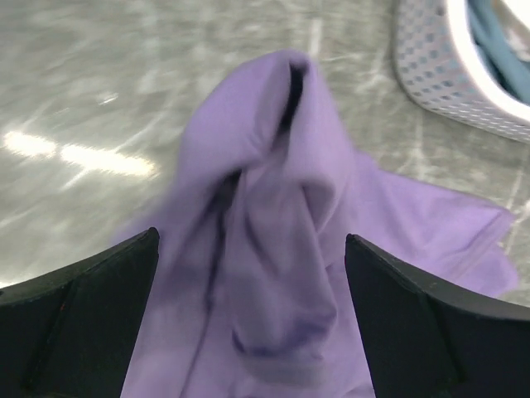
Is the white plastic lattice basket at (442, 72) or the cloth at (249, 318) nearer my end effector?
The cloth
